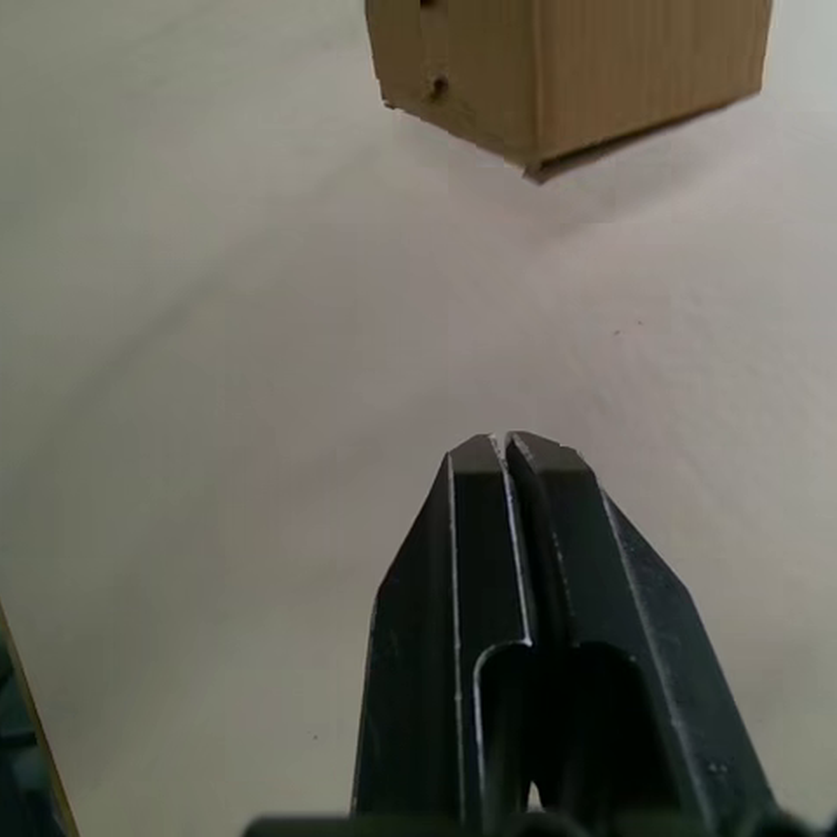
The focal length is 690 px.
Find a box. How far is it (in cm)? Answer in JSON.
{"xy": [536, 79], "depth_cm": 20.0}
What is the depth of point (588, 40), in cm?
20.1
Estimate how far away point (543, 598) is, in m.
0.065
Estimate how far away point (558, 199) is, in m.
0.215
